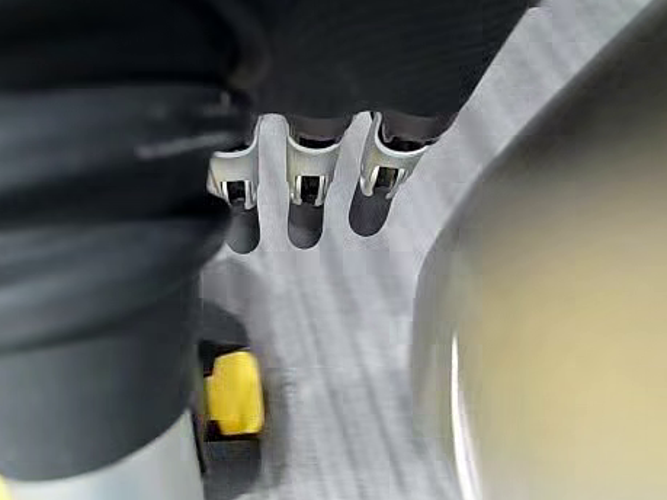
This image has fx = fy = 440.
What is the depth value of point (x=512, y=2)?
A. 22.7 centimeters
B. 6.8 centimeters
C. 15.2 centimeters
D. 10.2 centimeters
B. 6.8 centimeters
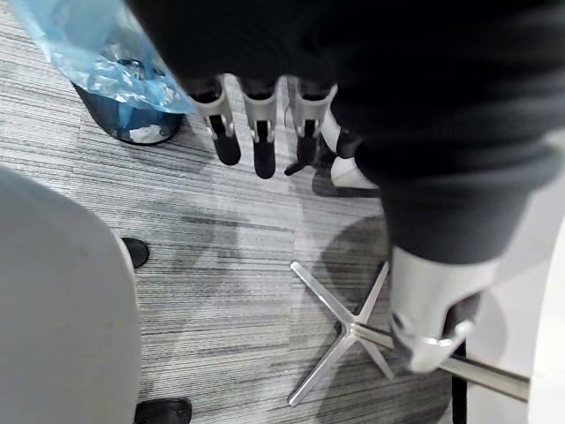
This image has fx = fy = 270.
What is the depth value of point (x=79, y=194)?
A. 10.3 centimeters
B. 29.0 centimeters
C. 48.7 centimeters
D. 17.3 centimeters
C. 48.7 centimeters
